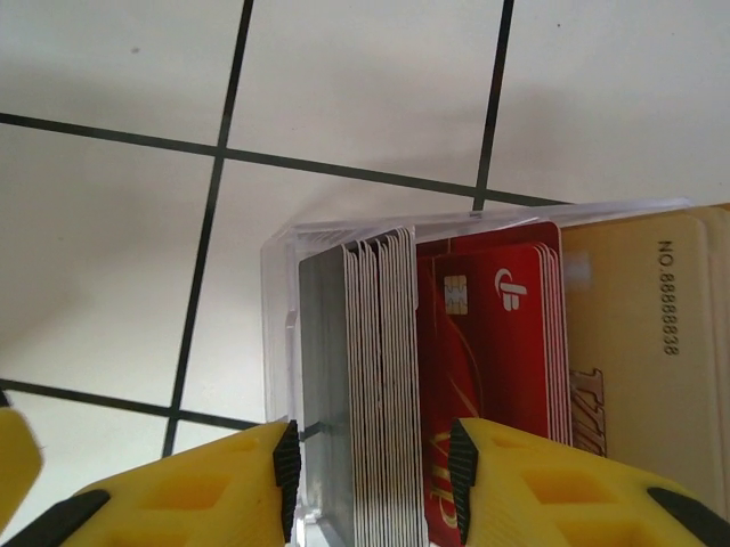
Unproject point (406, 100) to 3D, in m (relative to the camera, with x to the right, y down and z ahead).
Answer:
(0.016, -0.068, 0.171)

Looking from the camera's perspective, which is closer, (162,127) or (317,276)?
(317,276)

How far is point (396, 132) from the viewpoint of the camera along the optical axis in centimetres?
17.1

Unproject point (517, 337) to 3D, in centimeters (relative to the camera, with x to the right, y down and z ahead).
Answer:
(3.7, 1.4, 10.8)

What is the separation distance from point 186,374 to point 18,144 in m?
0.111

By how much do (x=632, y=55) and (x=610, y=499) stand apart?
17.4cm

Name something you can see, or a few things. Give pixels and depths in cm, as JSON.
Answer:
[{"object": "tan card", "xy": [639, 343], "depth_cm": 9.8}]

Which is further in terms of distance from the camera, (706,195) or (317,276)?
(706,195)

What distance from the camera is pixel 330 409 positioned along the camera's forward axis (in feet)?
0.415

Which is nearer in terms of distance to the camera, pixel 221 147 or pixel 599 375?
pixel 599 375

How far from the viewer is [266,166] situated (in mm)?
171

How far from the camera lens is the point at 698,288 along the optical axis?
0.304 feet

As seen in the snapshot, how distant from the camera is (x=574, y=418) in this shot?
107 mm

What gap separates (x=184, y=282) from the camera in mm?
169

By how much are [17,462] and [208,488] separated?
0.049 meters

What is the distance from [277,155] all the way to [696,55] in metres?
0.165

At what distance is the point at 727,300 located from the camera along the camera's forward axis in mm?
92

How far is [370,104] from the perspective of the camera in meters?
0.171
